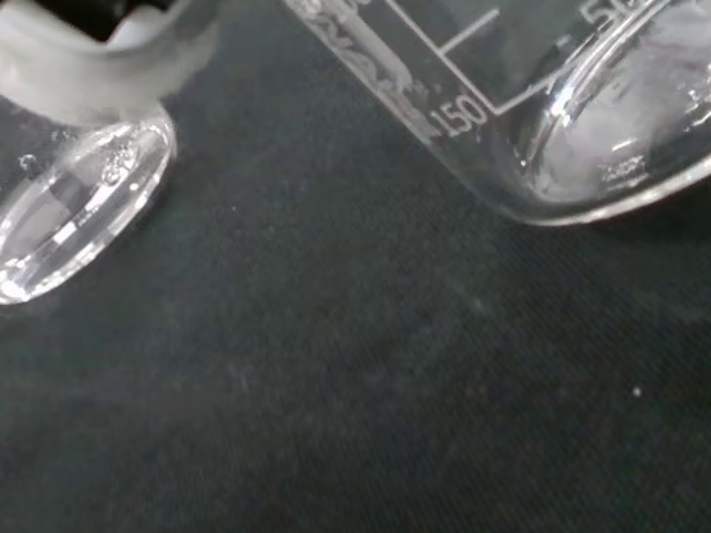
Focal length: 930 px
(1) I'd like the distance from the camera to point (584, 322). I need it in centimeters. Roughly is fine. Leave out the unit.
Solution: 11
(2) Work out how far point (627, 483) is from point (523, 498). I need it in centimeters. Roughly is fine. Leave out the unit.
Solution: 1
(3) Need depth of point (281, 299) from the camera. I need it in centimeters. Roughly is fine. Leave out the unit.
Solution: 15
(4) Distance of point (85, 382) relative to point (584, 322), in centimeters? Roughly is fine. Leave out the unit.
Solution: 10
(5) Point (253, 14) — depth, in centimeters? Roughly is fine. Leave out the unit.
Solution: 26
(6) Can you tell how far point (627, 483) is from the camera, in centimeters? Roughly is fine. Leave out the unit.
Solution: 10
